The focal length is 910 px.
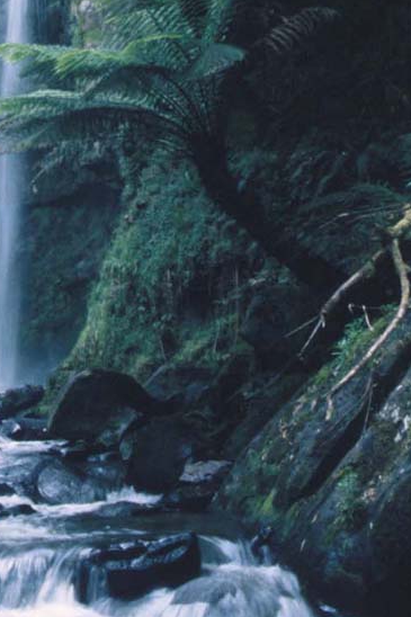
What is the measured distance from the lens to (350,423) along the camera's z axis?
17.6ft

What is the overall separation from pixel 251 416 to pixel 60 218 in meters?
8.56

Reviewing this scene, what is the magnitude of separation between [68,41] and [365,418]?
10.9 metres

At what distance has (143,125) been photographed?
6.45 metres

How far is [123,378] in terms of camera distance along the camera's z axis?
8.42m

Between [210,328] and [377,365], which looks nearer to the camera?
[377,365]

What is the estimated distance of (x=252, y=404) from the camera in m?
7.28

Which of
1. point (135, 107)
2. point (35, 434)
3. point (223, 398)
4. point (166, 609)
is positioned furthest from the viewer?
point (35, 434)

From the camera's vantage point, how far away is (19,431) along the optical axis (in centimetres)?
957

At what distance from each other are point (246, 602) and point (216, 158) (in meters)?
3.00

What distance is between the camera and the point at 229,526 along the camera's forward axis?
5739 millimetres

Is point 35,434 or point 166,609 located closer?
point 166,609

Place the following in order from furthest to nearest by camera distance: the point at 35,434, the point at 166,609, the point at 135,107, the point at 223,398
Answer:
the point at 35,434 > the point at 223,398 > the point at 135,107 > the point at 166,609

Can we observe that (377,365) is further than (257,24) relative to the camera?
No

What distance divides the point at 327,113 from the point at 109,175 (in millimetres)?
6352

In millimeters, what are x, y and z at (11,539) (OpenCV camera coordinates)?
(-1264, 1514, 5858)

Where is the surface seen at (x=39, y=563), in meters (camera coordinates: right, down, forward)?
(-0.95, 1.47, 5.17)

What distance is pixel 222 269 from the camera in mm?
8691

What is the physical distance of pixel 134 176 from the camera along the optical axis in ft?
35.5

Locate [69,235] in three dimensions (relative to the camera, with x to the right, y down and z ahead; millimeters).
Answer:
(-2222, -1184, 14731)

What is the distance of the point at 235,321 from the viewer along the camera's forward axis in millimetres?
8120

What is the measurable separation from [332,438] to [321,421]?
206 millimetres

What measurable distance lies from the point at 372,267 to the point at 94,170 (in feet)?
29.2
